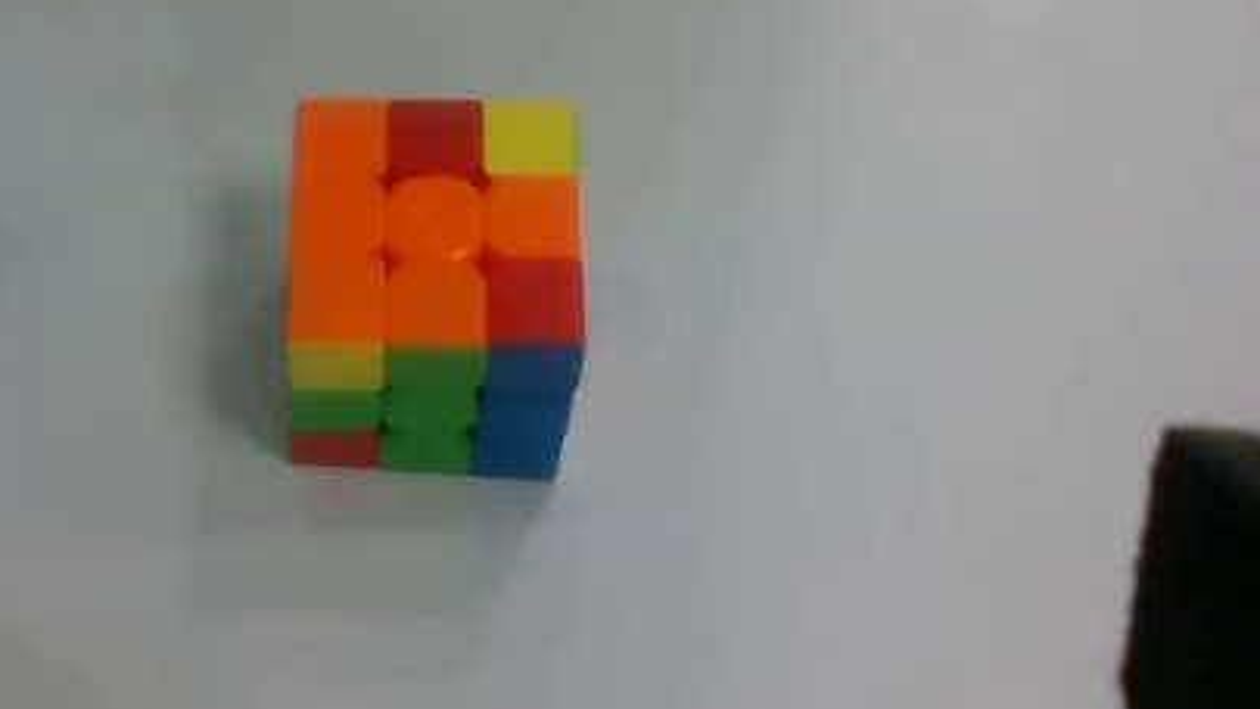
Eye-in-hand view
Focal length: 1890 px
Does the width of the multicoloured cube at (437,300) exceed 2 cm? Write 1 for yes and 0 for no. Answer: 1
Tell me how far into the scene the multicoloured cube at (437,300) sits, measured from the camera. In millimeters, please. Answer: Approx. 298 mm.
